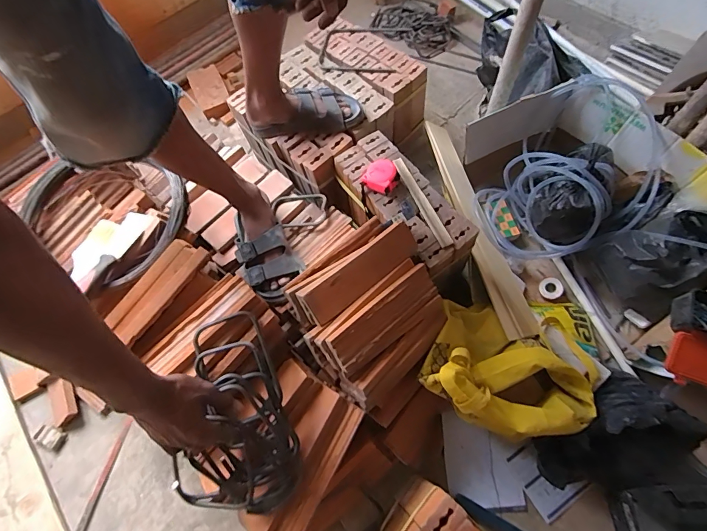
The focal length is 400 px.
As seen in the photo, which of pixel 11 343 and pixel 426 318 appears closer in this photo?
pixel 11 343

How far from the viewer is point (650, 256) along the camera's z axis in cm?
77.3

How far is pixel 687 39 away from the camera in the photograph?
0.973 metres

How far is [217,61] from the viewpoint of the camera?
1.367 metres

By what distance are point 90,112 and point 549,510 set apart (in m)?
0.996

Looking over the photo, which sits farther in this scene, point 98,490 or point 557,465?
point 98,490

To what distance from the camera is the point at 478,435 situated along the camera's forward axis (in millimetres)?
848

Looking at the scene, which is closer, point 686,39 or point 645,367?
point 645,367

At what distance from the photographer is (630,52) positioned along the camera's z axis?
113.5 centimetres

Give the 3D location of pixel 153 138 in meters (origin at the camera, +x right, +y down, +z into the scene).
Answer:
(-0.269, -0.171, 0.538)

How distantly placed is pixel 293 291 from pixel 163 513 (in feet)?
1.837

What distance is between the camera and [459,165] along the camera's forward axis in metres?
1.030

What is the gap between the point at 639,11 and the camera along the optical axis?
1.121 metres

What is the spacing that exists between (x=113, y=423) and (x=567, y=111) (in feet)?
4.248

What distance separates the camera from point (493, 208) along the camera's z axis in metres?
0.997

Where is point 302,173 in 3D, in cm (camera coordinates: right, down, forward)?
(-12.1, -22.1, 94.6)

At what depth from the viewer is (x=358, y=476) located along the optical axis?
2.445 feet

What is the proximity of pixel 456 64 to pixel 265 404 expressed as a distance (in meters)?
1.211

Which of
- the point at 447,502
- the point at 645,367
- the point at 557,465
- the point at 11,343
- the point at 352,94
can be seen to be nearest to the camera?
the point at 11,343

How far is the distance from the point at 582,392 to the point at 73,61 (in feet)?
3.044

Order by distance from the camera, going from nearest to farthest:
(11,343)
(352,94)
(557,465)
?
1. (11,343)
2. (557,465)
3. (352,94)

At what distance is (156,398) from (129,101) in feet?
1.156

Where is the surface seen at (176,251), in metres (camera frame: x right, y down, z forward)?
(-0.300, -0.025, 0.685)
